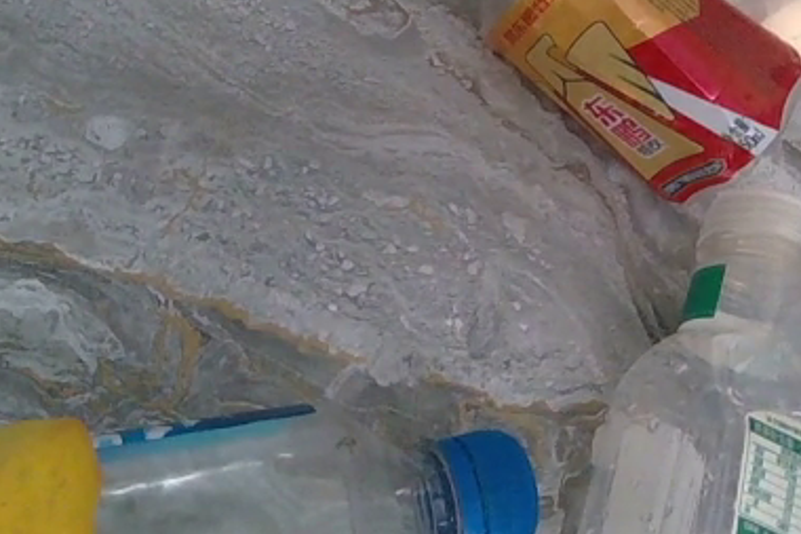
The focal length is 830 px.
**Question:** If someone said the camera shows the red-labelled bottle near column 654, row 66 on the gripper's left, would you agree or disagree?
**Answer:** disagree

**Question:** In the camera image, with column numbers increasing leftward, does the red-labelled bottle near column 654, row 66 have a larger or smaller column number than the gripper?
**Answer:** smaller

